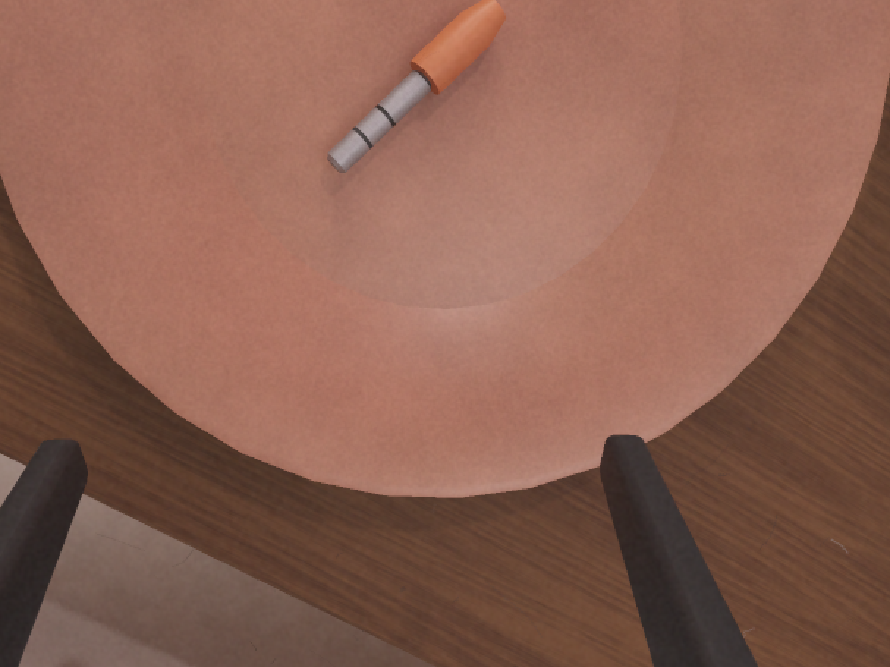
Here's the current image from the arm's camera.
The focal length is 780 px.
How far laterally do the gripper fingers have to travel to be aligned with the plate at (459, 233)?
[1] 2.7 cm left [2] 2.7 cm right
2

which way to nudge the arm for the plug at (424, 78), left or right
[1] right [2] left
1

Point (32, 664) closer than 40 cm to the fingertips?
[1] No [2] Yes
2

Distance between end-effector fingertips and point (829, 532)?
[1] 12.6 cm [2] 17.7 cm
2

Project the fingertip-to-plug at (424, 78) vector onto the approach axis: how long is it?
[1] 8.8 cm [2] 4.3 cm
1

